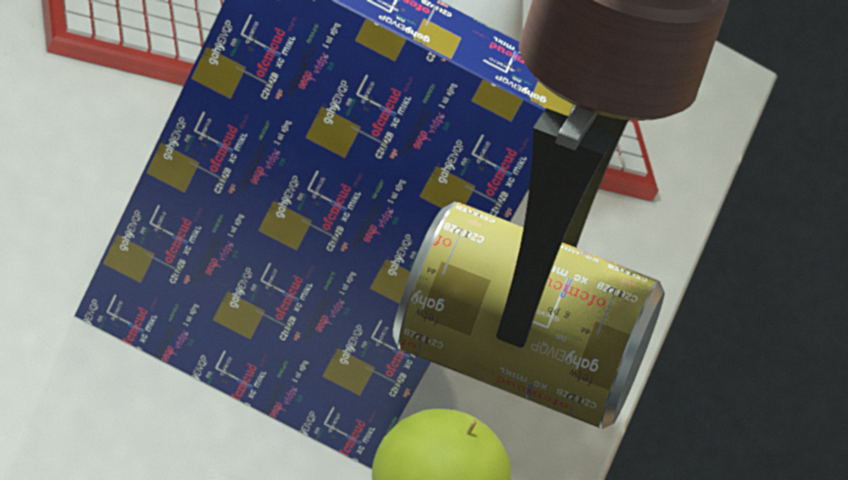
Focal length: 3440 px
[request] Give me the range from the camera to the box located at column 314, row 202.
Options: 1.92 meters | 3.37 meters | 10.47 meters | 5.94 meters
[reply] 1.92 meters
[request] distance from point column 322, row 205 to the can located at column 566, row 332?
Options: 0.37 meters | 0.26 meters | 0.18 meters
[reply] 0.37 meters
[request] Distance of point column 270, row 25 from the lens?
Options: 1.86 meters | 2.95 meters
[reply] 1.86 meters
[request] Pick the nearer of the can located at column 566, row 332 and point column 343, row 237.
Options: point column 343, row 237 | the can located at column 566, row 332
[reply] the can located at column 566, row 332
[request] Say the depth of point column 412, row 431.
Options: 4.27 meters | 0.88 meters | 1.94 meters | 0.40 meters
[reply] 1.94 meters
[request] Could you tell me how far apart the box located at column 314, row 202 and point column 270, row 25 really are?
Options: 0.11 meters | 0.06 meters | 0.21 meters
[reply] 0.11 meters
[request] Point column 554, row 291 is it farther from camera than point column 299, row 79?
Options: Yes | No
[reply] No
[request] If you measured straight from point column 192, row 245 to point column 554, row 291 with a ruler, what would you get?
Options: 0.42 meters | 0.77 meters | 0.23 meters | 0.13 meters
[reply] 0.42 meters
